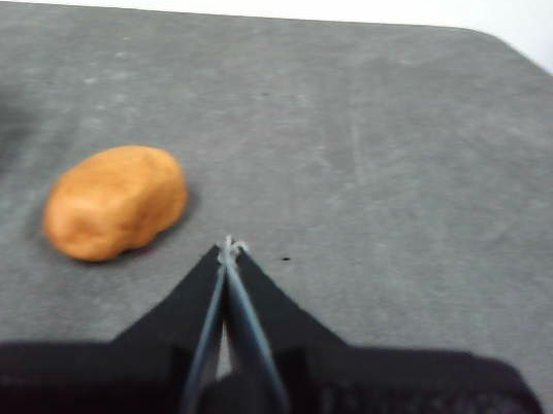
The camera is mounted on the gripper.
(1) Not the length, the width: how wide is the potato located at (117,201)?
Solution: Roughly 62 millimeters.
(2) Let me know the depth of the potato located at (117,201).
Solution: Close to 257 millimeters.
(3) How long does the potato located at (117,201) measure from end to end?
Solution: 89 millimeters end to end.
